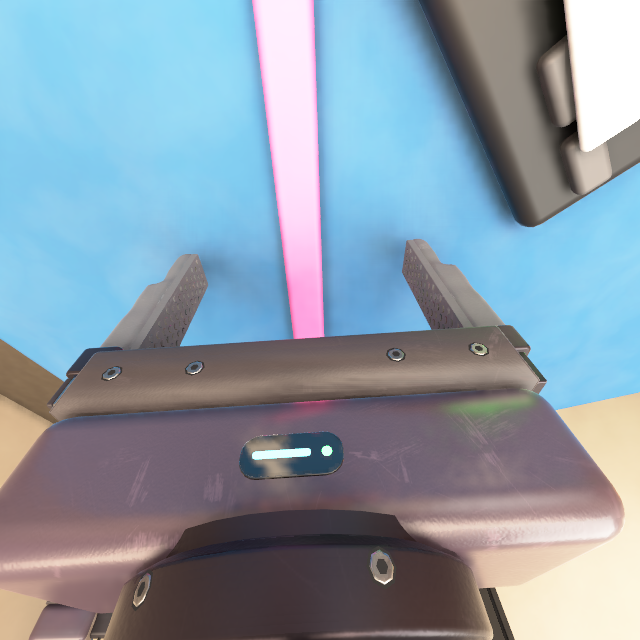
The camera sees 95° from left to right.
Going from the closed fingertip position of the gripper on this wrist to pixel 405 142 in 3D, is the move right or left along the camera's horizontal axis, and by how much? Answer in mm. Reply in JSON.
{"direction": "right", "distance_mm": 50}

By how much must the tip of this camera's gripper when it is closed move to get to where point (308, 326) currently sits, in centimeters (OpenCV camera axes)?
(0.1, 3.6, 3.8)

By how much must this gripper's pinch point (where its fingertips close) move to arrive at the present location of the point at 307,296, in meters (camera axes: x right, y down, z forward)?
(0.001, 0.017, 0.022)

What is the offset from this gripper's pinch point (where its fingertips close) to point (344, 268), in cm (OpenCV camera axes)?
(2.4, 0.0, 1.9)

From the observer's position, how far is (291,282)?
0.176 meters

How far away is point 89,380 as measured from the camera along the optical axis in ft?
0.234

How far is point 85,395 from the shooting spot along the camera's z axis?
68mm

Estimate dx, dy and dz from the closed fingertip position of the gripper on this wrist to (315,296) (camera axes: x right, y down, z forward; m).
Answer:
(0.006, 0.017, 0.022)

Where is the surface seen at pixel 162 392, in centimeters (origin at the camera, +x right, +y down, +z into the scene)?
(-3.6, 1.7, 6.7)

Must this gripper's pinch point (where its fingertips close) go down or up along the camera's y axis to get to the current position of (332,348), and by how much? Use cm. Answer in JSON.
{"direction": "down", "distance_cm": 3.9}

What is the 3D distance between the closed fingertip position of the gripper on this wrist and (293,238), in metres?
0.014

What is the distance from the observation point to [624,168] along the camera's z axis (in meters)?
0.134

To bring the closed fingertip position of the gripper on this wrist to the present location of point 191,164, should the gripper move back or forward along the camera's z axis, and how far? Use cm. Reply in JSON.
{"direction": "back", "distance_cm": 2.0}

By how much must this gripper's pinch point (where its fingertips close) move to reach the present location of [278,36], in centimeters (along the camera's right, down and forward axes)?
(-0.6, -7.4, -5.3)

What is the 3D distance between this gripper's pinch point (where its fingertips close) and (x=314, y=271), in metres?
0.012

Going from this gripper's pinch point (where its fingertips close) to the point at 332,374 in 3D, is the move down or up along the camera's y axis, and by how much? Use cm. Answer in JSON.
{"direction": "down", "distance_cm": 4.4}

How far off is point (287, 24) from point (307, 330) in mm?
149

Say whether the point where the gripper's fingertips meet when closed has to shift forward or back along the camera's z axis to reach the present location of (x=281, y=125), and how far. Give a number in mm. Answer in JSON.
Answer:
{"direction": "back", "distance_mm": 35}
